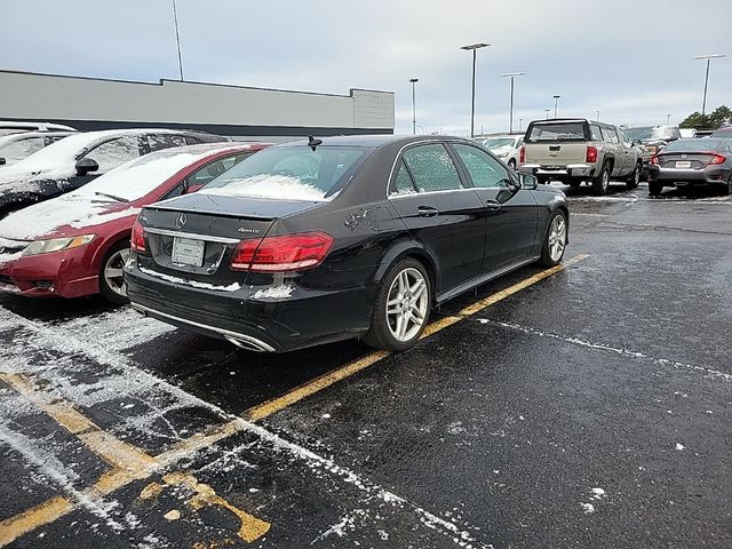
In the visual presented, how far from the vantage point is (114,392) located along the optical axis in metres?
3.41

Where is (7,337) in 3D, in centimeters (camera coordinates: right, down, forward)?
(-282, 50, 439)

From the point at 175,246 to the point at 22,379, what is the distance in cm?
135

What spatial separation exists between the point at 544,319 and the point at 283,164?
2484 millimetres

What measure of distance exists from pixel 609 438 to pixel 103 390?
2.92 m

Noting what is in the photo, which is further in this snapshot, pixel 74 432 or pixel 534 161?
pixel 534 161

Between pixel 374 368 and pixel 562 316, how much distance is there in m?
1.91

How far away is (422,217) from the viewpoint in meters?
4.02

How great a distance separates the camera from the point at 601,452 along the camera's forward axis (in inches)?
107

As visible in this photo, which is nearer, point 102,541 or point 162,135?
point 102,541

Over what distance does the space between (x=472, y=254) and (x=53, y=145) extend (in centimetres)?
579

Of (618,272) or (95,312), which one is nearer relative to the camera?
(95,312)

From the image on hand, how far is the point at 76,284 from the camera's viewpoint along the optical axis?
4.71 m

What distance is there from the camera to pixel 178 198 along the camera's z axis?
395cm

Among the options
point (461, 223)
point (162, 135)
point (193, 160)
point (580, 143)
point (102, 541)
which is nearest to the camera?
point (102, 541)

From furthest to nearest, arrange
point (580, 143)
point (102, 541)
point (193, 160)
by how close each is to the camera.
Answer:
point (580, 143)
point (193, 160)
point (102, 541)

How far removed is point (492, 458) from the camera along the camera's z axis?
269cm

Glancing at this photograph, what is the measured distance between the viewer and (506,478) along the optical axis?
2.52 metres

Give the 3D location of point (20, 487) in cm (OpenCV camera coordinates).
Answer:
(-155, 96, 250)

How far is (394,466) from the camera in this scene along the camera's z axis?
104 inches

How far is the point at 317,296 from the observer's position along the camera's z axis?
10.7 feet

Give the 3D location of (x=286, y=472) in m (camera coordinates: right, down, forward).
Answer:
(-0.37, 0.92, 2.59)

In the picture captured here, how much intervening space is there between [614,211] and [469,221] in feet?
26.9
